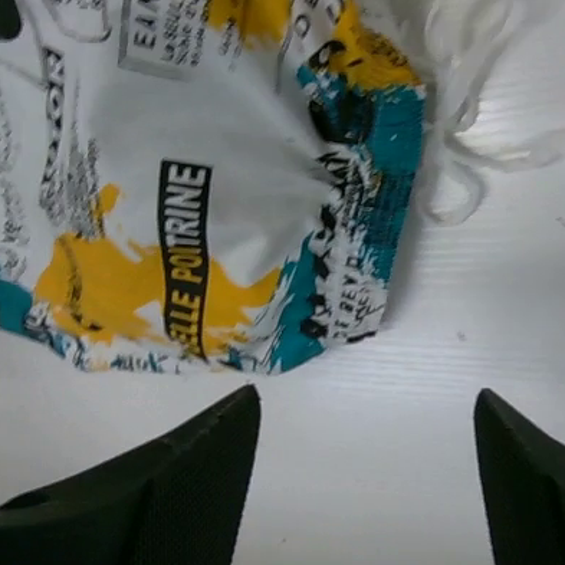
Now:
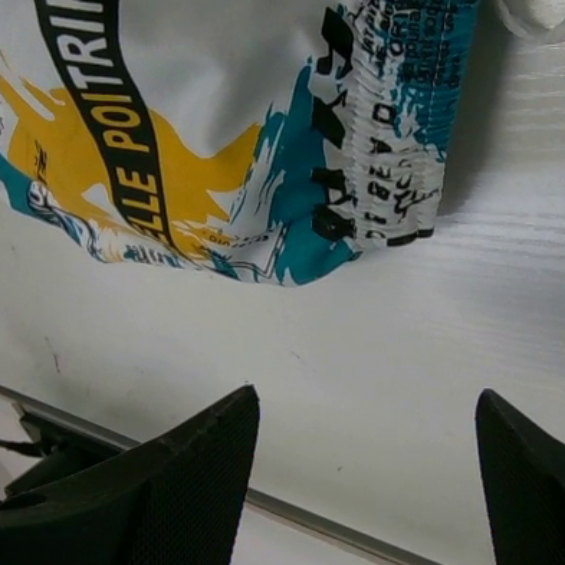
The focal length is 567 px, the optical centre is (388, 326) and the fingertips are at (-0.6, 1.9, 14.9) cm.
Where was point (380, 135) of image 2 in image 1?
[350, 274]
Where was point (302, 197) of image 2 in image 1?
[298, 311]
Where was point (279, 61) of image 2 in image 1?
[296, 232]
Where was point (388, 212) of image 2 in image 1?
[350, 319]
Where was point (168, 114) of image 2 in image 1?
[223, 260]
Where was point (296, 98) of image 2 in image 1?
[303, 253]
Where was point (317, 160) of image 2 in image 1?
[311, 288]
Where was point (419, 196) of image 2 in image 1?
[371, 309]
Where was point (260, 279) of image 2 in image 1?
[257, 368]
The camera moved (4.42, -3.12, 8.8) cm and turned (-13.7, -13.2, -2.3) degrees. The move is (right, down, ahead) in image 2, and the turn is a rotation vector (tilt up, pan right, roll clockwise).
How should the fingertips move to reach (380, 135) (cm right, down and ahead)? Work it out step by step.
Same point in image 1: (350, 274)
Lens distortion: small
Without the rotation = (350, 274) rotated by (13.7, 13.2, 2.3) degrees = (489, 130)
Parallax in x = 489 − 380 = 109 px
Pixels from centre = 489 − 388 = 101 px
Depth = (focal length × move right − pixels from centre × move ahead) ÷ parallax = (567 × 4.42 − 101 × 8.8) ÷ 109 = (2506.14 − 888.8) ÷ 109 = 1617.34 ÷ 109 = 14.8 cm
Right of the camera = (x − centre x) × depth ÷ focal length = (380 − 388) × 14.8 ÷ 567 = -0.2 cm
Down from the camera = (y − centre y) × depth ÷ focal length = (135 − 326) × 14.8 ÷ 567 = -5.0 cm
From the fingertips = (right, down, depth) − fingertips = (-0.2, -5.0, 14.8) − (-0.6, 1.9, 14.9) = (0.4, -6.9, -0.1) cm
Between the fingers? no
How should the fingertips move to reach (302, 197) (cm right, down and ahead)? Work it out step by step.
Same point in image 1: (298, 311)
Lens distortion: small
Without the rotation = (298, 311) rotated by (13.7, 13.2, 2.3) degrees = (433, 171)
Parallax in x = 433 − 302 = 131 px
Pixels from centre = 433 − 388 = 45 px
Depth = (focal length × move right − pixels from centre × move ahead) ÷ parallax = (567 × 4.42 − 45 × 8.8) ÷ 131 = (2506.14 − 396) ÷ 131 = 2110.14 ÷ 131 = 16.1 cm
Right of the camera = (x − centre x) × depth ÷ focal length = (302 − 388) × 16.1 ÷ 567 = -2.4 cm
Down from the camera = (y − centre y) × depth ÷ focal length = (197 − 326) × 16.1 ÷ 567 = -3.7 cm
From the fingertips = (right, down, depth) − fingertips = (-2.4, -3.7, 16.1) − (-0.6, 1.9, 14.9) = (-1.8, -5.6, 1.2) cm
Between the fingers? no
